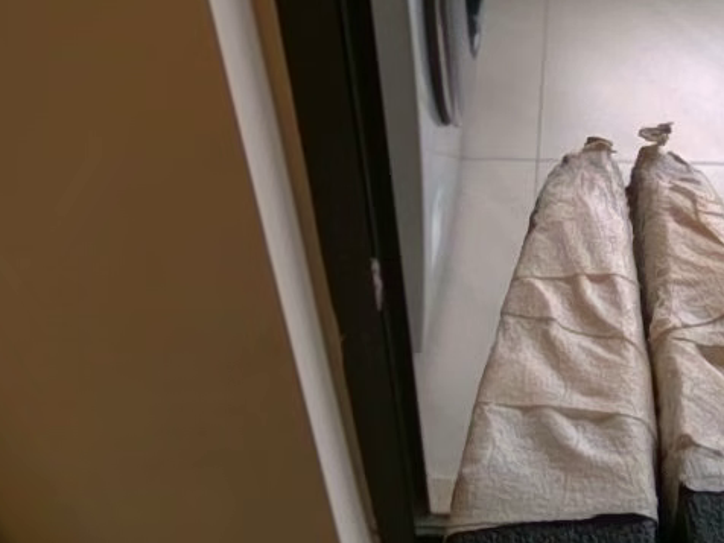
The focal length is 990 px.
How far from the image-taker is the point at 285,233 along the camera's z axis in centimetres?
63.5

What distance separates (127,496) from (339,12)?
430 millimetres

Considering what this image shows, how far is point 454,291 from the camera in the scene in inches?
55.70

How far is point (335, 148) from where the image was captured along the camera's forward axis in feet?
2.104

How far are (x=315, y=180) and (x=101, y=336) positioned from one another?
169 millimetres

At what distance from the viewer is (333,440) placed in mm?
790

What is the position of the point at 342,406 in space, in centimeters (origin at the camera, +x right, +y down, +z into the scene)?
(-1.2, 10.8, 81.4)

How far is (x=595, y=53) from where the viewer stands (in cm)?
185.8

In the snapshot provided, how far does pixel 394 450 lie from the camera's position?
86.4 centimetres

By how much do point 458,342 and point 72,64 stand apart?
87.8 cm

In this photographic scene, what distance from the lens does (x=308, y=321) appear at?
70.7 cm

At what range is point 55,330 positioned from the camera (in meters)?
0.680

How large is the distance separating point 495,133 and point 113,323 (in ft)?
3.724

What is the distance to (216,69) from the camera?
0.509 meters

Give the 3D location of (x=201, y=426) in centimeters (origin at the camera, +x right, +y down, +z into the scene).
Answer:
(-10.8, 10.8, 72.8)

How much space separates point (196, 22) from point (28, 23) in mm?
84

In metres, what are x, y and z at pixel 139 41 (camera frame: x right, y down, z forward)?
(-0.107, -0.113, 0.508)

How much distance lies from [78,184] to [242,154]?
100mm
